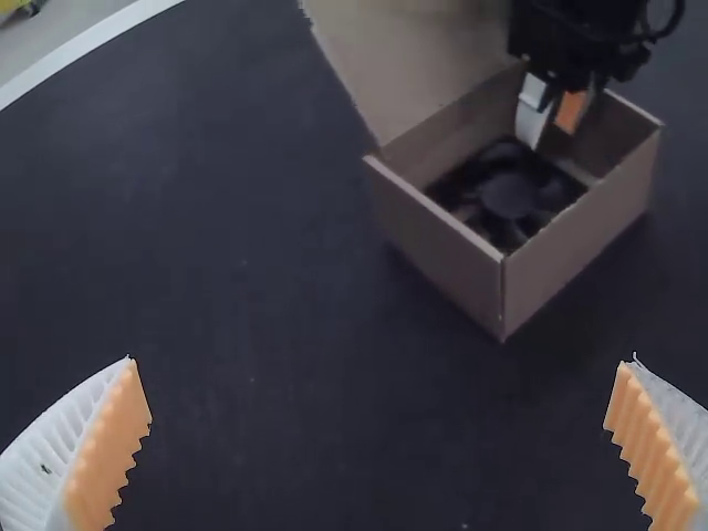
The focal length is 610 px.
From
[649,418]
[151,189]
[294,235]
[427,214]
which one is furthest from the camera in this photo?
[151,189]

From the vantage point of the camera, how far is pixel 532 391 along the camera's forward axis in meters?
0.373

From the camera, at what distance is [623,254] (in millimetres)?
421

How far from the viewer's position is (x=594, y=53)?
0.331 meters

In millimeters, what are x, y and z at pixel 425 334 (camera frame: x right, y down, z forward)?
(29, 39, 412)

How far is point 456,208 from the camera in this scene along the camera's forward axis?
0.456m

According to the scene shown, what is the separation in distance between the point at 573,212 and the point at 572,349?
91mm

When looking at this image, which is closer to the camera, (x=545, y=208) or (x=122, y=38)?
(x=545, y=208)

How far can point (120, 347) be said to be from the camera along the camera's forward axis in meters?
0.449

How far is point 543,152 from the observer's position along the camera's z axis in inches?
19.59

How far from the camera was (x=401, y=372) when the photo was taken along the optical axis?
1.305 feet

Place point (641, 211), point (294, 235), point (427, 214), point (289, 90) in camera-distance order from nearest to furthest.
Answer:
point (427, 214) < point (641, 211) < point (294, 235) < point (289, 90)

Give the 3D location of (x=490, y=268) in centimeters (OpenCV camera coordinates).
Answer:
(6.2, -0.5, 34.3)

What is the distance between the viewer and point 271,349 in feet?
1.396

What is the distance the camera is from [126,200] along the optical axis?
557mm

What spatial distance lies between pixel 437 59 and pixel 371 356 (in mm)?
210

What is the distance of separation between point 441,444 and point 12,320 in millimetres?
422

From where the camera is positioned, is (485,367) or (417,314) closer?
(485,367)

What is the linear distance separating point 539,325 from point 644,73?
1.085 feet

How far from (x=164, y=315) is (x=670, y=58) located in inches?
22.47

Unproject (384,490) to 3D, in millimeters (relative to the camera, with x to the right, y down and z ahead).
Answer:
(2, 129, 350)

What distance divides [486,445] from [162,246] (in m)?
0.325

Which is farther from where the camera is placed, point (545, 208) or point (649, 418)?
point (545, 208)
